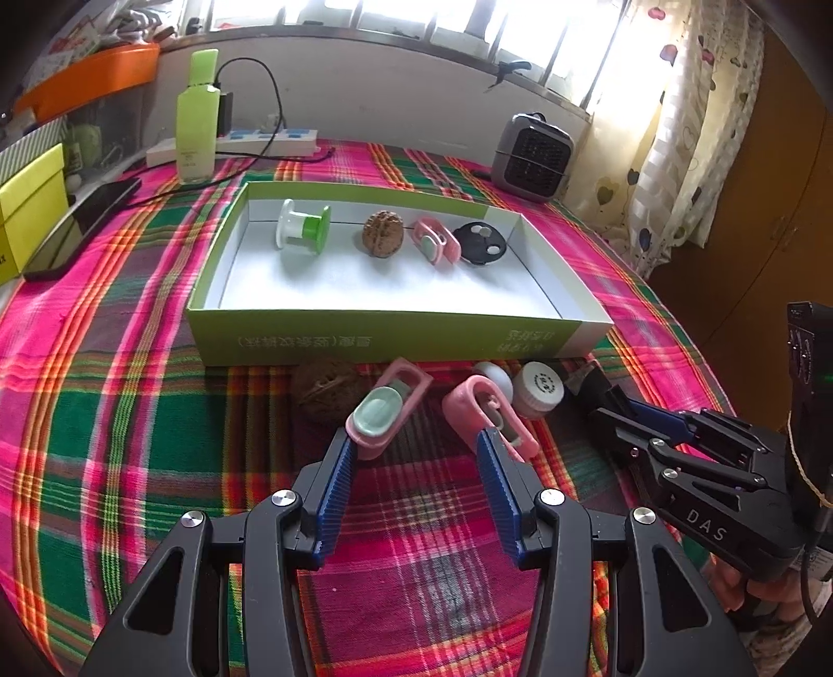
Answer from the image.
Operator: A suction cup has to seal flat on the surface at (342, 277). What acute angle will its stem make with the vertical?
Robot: approximately 2 deg
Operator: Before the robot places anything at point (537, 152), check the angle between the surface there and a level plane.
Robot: approximately 83 deg
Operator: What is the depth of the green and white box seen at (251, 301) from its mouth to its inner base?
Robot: approximately 4 cm
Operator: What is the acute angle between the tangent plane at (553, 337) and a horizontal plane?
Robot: approximately 89 deg
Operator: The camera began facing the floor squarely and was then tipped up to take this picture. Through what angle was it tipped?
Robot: approximately 46 deg
